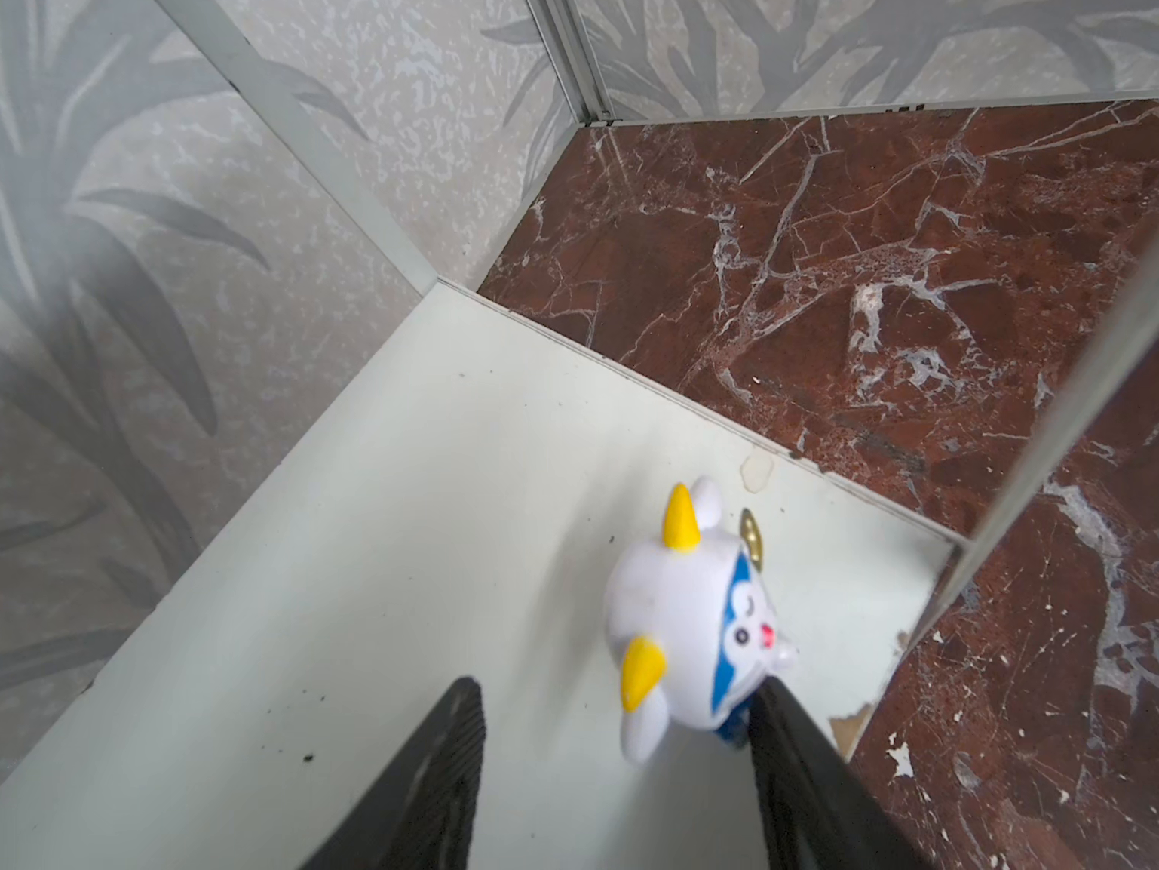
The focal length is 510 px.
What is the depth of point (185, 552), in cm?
35.8
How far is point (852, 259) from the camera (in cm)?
34.5
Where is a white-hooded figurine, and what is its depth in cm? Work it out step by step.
Location: (697, 645)
Edges: (606, 635), (767, 597)
Size in the image = √((767 - 606)² + (635 - 597)²) = 165 px
Actual size ≈ 2.6 cm
Depth = focal length × actual size / size in the image = 510 × 2.6 / 165 = 8.0 cm
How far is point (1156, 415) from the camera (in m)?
0.24
